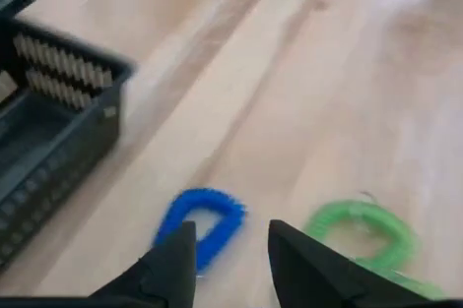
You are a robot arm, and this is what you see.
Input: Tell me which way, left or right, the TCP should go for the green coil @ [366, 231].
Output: right
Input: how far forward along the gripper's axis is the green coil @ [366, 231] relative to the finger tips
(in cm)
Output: 5.3 cm
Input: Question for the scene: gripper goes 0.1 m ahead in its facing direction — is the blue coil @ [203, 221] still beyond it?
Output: no
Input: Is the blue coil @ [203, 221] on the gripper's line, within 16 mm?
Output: no
